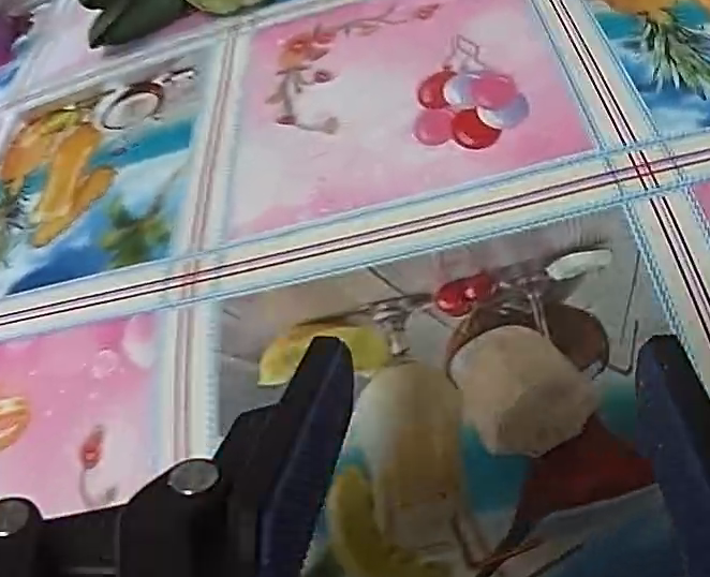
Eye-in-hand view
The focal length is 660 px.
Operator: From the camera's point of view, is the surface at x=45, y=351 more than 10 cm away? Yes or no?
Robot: yes
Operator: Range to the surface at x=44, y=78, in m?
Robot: 0.333 m
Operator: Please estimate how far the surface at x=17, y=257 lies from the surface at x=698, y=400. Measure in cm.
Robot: 24.9 cm
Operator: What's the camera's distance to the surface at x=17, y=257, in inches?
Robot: 9.8 in
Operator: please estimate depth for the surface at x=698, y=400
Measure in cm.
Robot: 9.1 cm
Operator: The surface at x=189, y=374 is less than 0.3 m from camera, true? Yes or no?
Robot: yes
